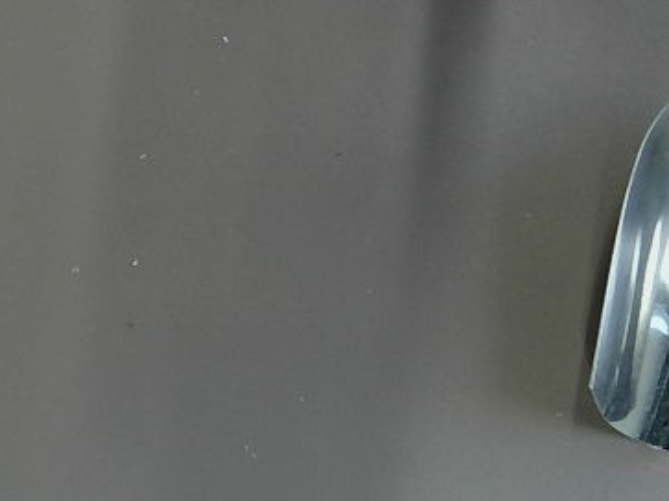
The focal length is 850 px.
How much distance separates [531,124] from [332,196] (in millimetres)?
83

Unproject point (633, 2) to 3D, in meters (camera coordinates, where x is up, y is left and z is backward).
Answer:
(0.098, -0.118, -0.333)

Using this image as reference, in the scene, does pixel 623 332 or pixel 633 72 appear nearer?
pixel 623 332

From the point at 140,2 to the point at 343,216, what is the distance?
12.1 cm

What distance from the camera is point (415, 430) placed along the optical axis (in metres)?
0.325

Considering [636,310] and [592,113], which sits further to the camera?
[592,113]

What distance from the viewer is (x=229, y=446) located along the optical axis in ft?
1.088

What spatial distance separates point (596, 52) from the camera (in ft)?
1.092

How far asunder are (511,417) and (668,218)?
0.310ft

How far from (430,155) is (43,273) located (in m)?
0.161

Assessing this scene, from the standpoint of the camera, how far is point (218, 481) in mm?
331

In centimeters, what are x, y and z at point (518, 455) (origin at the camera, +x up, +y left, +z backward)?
(-7.9, -7.1, -32.0)

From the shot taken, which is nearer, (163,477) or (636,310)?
(636,310)

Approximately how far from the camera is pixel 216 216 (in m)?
0.341

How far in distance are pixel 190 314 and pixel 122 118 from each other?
0.276 feet

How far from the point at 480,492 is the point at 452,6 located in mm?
191

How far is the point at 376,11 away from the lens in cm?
34.4

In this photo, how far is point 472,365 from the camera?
12.81 inches

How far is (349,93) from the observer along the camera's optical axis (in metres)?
0.341

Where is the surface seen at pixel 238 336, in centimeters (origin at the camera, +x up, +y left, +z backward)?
(-3.4, 3.8, -33.6)

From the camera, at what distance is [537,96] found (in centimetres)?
33.3
